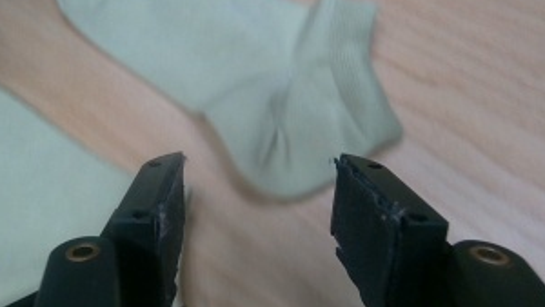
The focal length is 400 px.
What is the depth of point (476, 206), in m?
0.15
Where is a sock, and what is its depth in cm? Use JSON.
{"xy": [255, 57], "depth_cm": 18.5}
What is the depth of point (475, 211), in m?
0.15
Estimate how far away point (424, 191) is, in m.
0.15
